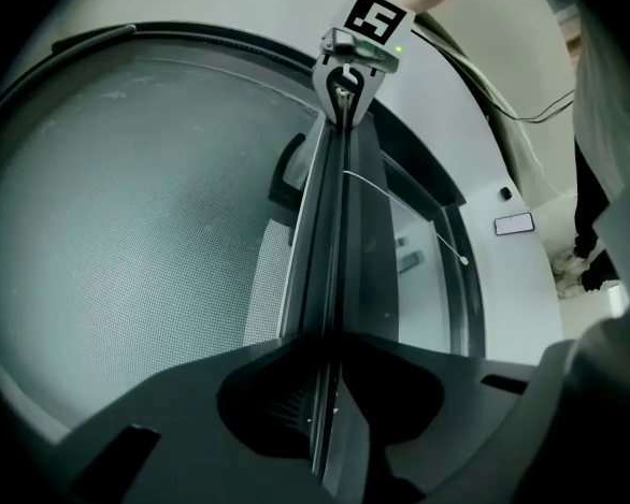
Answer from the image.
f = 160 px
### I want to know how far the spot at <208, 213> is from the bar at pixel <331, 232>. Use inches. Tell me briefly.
About 5.7 inches, straight-line.

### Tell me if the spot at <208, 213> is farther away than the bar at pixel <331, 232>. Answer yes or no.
yes

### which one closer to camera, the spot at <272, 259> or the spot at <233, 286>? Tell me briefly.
Looks like the spot at <233, 286>.

